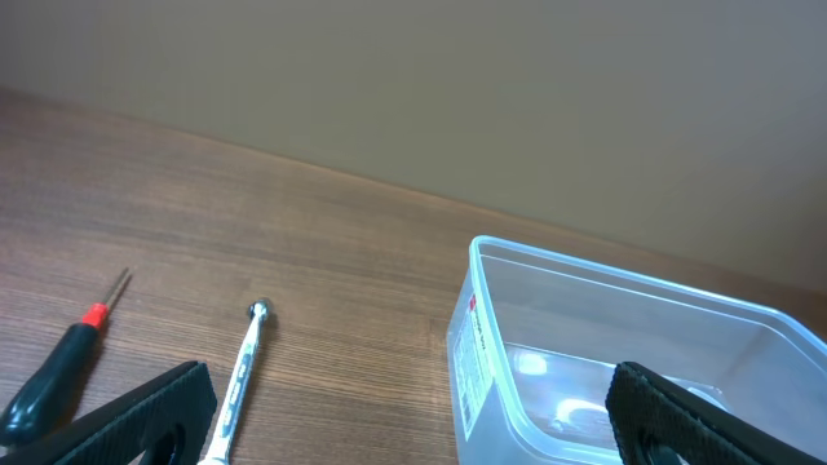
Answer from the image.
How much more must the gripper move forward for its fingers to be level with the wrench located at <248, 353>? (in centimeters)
14.4 cm
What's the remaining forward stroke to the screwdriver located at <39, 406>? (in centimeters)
8.2 cm
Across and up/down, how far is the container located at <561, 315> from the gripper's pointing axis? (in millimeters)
right by 130 mm, down by 158 mm
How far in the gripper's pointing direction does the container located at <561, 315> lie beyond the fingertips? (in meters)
0.233 m
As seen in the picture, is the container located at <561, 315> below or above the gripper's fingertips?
above
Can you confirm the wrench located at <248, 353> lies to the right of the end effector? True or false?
false
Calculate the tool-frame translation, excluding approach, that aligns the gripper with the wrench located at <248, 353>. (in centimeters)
left by 11.0 cm, down by 12.1 cm
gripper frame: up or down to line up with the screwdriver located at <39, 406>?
down
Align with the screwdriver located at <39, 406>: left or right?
left
